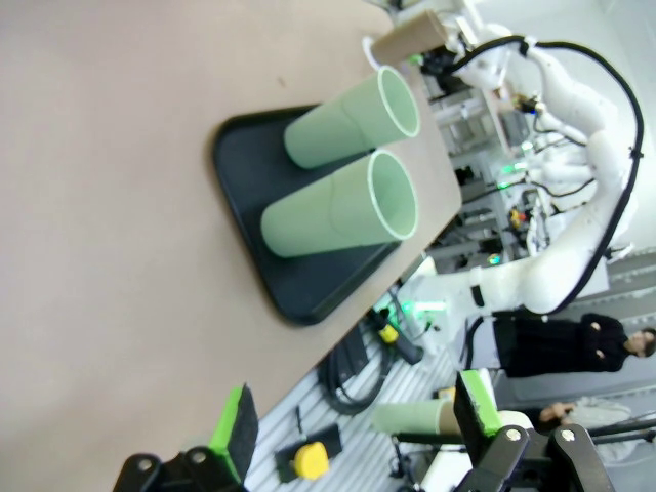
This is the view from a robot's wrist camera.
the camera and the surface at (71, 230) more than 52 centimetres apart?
no

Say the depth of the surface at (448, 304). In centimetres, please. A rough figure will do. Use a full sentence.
The camera sees the surface at (448, 304) at a depth of 88 centimetres.

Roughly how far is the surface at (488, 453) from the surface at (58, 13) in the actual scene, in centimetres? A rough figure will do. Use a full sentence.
The straight-line distance between the surface at (488, 453) and the surface at (58, 13) is 46 centimetres.

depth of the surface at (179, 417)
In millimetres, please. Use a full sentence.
Measured from the camera, the surface at (179, 417) is 303 millimetres away.

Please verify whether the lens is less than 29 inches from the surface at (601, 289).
no

